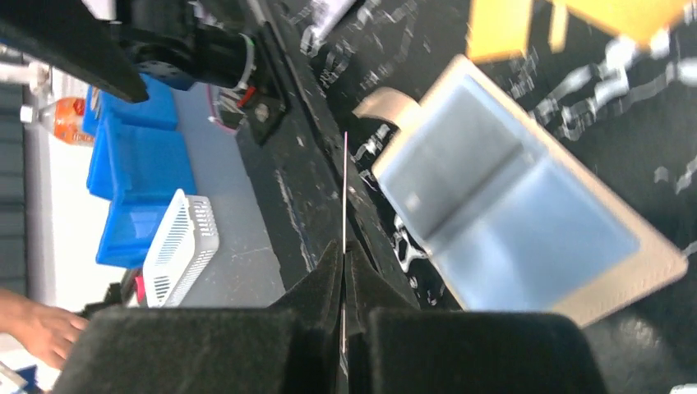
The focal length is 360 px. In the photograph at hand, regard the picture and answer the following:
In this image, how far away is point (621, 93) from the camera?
0.542 ft

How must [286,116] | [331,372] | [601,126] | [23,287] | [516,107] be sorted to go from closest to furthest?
[331,372], [601,126], [516,107], [286,116], [23,287]

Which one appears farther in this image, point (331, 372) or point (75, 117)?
point (75, 117)

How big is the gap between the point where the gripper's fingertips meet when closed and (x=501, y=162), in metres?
0.109

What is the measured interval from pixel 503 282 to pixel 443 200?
0.060 metres

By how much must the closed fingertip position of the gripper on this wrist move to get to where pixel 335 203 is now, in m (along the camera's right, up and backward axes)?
(-0.010, 0.016, -0.171)

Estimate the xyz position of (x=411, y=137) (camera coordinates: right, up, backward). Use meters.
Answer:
(0.043, 0.044, -0.249)

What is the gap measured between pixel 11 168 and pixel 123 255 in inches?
78.02

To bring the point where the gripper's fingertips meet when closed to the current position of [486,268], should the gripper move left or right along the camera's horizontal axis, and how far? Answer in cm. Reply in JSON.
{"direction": "right", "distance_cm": 8.3}

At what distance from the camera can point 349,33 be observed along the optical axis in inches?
11.86

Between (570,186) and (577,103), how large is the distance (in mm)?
43

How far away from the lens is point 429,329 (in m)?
0.033

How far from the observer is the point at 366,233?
30.7 cm

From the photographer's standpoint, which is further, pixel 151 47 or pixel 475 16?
pixel 151 47

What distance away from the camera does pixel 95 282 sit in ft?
6.186

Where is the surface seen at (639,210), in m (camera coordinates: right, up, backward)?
(0.132, -0.005, -0.161)

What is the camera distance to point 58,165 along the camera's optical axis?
2082 mm

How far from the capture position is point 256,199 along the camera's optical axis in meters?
0.416

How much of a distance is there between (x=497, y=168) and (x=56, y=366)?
962 mm

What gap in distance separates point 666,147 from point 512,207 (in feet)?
0.230

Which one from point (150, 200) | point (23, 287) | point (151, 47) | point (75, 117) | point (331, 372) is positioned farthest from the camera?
point (23, 287)

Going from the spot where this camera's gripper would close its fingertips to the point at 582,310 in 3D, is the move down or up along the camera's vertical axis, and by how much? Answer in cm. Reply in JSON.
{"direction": "down", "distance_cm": 3.6}

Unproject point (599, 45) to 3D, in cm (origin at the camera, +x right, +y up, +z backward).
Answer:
(12.2, 7.6, -17.1)

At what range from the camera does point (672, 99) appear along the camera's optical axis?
0.501 ft

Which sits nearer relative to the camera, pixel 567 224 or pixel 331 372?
pixel 331 372

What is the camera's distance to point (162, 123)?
0.595 meters
